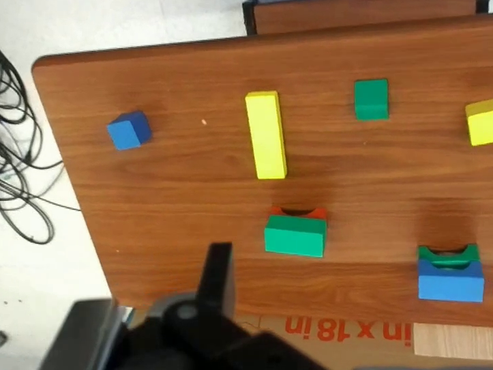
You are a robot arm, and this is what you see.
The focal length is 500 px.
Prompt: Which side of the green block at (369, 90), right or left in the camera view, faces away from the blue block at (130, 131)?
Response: right

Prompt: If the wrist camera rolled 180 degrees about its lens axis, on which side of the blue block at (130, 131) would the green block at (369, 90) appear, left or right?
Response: left

